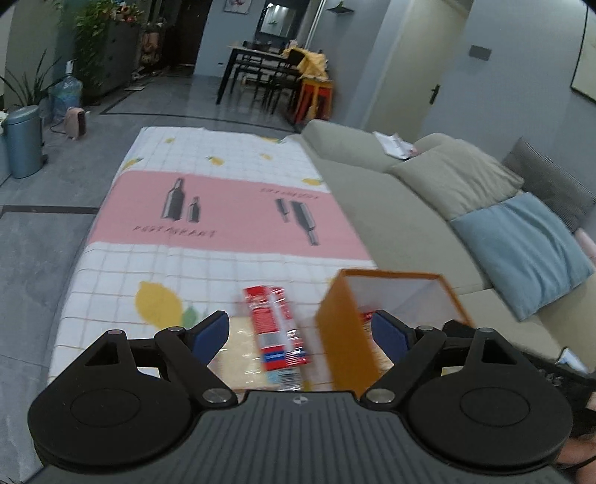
Point to the tablecloth. -> (157, 268)
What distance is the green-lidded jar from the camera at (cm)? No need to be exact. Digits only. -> Not in this picture
Give a pixel on the orange box, and its distance along the optical axis in cm. -> (345, 335), 33 cm
Distance of the surface at (381, 191) relative to the surface at (327, 70) (cm)? No need to be exact. Digits only. -> 266
Of the surface at (223, 215) and the surface at (488, 284), which lies nearer to the camera? -> surface at (223, 215)
